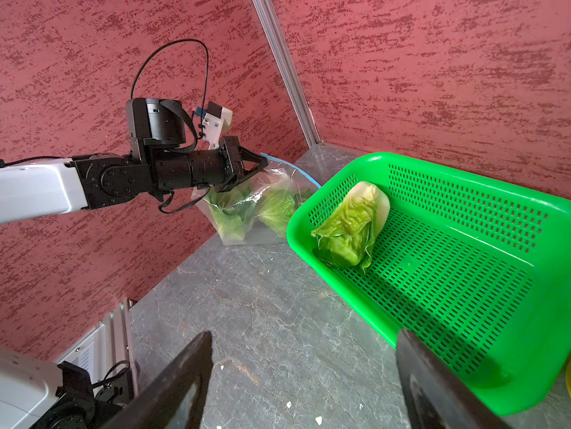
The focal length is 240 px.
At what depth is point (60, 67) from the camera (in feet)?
1.56

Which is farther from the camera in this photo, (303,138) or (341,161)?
(303,138)

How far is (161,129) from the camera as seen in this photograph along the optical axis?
349 millimetres

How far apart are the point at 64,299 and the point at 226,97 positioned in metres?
0.61

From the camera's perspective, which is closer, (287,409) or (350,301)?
(350,301)

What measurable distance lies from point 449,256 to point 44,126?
0.78 metres

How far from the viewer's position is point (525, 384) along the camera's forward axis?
0.640 feet

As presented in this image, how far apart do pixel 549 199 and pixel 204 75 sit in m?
0.70

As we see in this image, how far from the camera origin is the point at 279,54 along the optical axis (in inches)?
26.73

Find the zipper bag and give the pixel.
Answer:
(259, 238)

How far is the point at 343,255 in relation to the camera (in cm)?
40.3

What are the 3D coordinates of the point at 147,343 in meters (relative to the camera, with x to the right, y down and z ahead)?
(-0.299, 0.261, 0.551)

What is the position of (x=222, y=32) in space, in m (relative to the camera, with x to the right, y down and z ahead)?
(-0.155, -0.423, 0.602)

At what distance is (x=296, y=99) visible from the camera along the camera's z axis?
75.8 centimetres

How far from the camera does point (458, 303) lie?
33.4cm

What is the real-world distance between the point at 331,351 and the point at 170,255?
1.768 ft

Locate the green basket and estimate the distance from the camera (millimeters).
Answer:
(454,293), 343 millimeters

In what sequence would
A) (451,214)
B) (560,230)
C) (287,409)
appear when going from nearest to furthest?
(560,230)
(287,409)
(451,214)

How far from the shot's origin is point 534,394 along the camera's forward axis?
0.19 m
